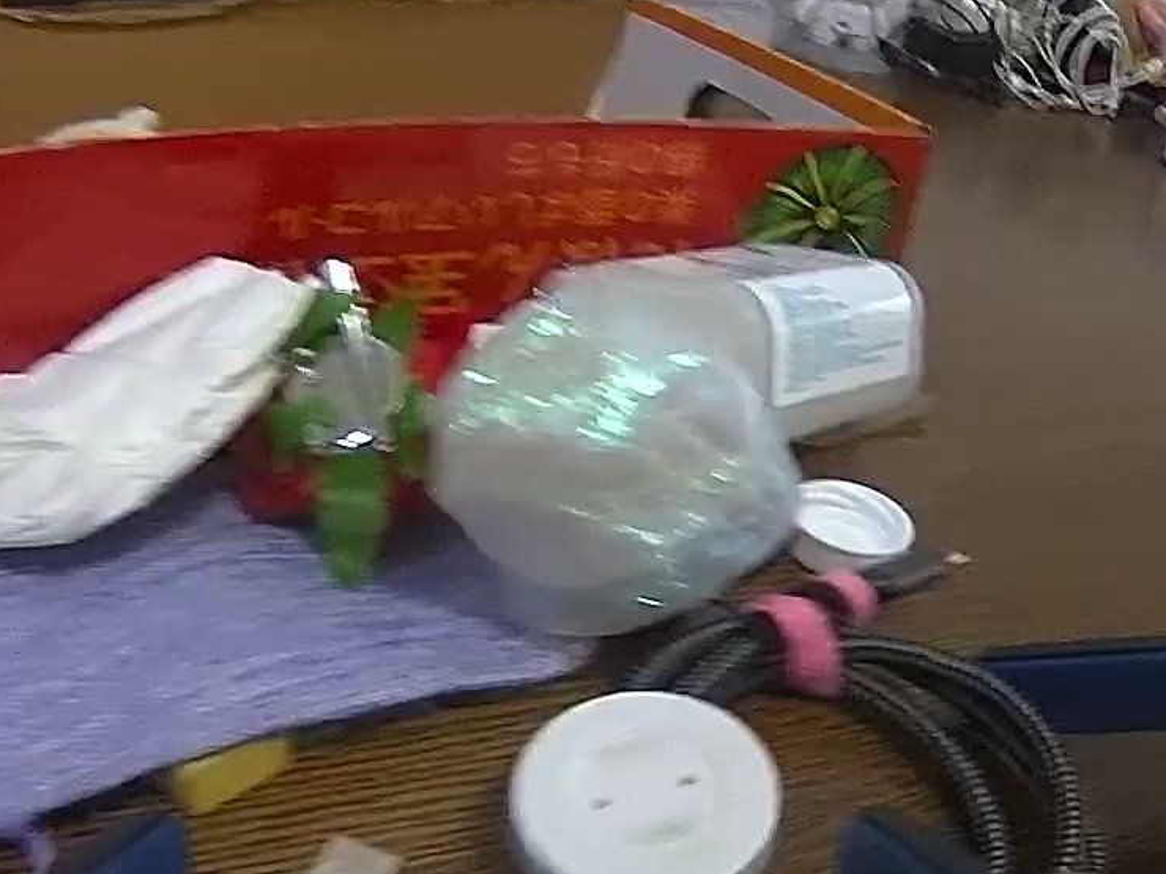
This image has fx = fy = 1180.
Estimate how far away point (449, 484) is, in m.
0.215
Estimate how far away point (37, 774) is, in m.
0.177
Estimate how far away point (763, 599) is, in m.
0.222
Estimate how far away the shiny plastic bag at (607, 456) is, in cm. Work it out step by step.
Physical size ≈ 5.8 cm
Edge pixels: (480, 547), (735, 366)
Size in pixels = √((735 − 480)² + (547 − 366)²) = 313 px
Distance = focal length × physical size / size in pixels = 1180 × 5.8 / 313 = 21.9 cm
